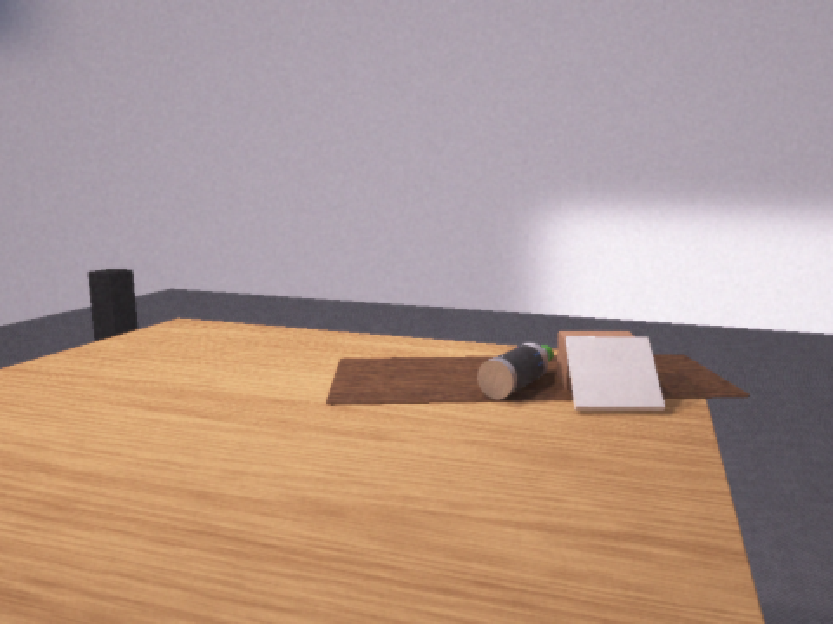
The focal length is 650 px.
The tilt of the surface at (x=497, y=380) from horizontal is 90°.
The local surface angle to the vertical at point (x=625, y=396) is 51°.
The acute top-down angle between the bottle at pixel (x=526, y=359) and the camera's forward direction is 36°.
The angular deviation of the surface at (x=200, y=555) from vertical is 90°.
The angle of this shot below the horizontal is 11°.
